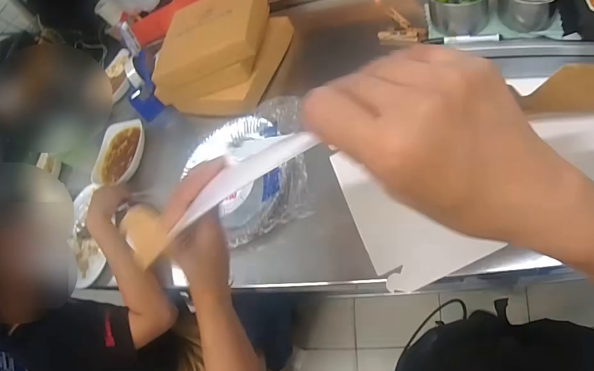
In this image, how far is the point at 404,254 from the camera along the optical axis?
0.50m

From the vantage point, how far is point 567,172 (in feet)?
0.48

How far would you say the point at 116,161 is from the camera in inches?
32.87

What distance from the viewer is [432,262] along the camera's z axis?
481 mm

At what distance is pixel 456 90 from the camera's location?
13.9 cm

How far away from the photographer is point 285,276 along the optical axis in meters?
0.56

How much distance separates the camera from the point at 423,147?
0.454 ft

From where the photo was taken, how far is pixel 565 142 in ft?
1.49
